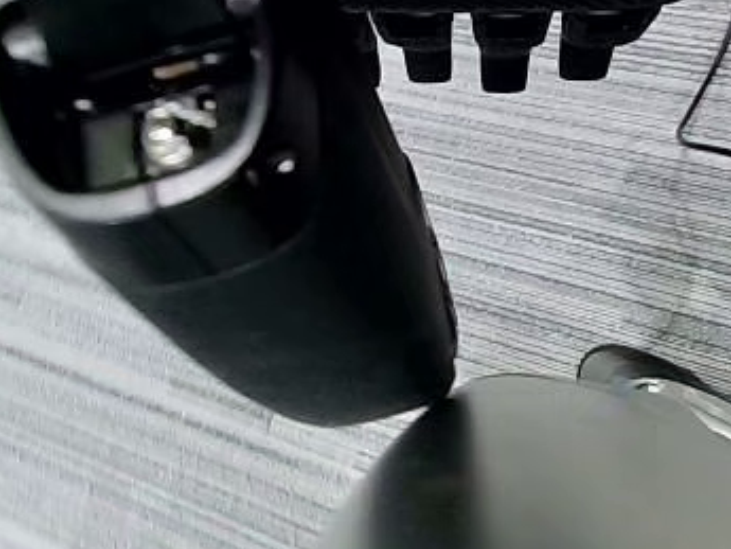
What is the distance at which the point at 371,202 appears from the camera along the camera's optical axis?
74 mm

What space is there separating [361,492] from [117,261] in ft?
0.212

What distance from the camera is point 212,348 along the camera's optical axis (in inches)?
3.17

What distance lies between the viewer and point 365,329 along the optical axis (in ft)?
0.285

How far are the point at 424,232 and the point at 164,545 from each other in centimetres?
80.3

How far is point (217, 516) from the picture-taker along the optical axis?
0.770m

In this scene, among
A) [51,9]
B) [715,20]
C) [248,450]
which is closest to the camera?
[51,9]

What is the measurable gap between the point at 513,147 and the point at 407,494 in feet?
1.985

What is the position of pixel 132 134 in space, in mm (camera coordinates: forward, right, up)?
(61, -21, 13)

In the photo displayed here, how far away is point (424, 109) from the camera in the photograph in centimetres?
70.5

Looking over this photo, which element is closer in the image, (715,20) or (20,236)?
(715,20)

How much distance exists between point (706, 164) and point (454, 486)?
1.963 ft

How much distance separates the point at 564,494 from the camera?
0.386 ft

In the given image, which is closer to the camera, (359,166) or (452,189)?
(359,166)

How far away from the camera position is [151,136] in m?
0.060

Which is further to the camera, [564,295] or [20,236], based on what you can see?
[20,236]

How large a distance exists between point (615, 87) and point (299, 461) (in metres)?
0.518

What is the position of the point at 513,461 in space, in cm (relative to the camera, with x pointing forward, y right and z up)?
(12.1, 2.8, -3.5)

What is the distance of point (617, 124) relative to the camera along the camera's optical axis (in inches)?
24.44

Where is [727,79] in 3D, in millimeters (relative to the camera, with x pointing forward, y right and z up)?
(577, 359, 193)

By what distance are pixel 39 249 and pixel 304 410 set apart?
0.894 meters

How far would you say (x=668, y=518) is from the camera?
0.123 metres

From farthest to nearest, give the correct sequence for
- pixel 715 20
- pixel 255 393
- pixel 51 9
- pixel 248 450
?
pixel 248 450 > pixel 715 20 > pixel 255 393 > pixel 51 9
